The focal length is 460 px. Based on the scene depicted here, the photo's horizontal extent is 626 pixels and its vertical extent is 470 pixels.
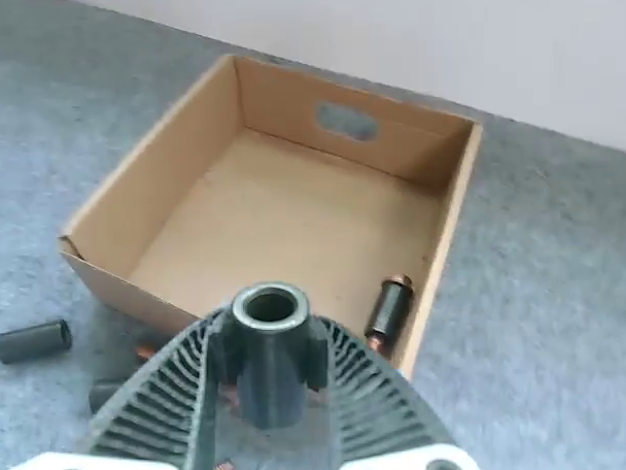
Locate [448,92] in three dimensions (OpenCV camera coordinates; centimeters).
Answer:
(12.2, -12.9, 41.7)

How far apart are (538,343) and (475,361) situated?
0.044 metres

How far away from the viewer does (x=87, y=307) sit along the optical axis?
0.995 ft

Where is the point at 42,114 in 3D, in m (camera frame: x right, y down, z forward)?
(-0.238, -0.106, 0.418)

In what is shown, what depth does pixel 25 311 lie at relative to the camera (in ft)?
0.986

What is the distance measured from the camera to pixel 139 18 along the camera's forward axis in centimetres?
51.4

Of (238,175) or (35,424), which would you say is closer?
(35,424)

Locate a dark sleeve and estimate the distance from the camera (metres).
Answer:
[269,312], 0.117 metres

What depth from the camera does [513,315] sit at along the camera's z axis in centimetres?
29.7

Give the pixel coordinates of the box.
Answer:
[289,227]

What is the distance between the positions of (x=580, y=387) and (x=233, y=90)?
0.308m

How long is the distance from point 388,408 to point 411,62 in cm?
37.6

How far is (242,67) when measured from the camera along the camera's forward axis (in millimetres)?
349

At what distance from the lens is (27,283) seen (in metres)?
0.313

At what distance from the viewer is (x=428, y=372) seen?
0.902ft

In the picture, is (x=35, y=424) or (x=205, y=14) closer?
(x=35, y=424)

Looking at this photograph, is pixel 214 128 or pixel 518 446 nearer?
pixel 518 446

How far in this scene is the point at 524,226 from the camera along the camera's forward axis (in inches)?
13.43

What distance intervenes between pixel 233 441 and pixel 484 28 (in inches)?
13.50
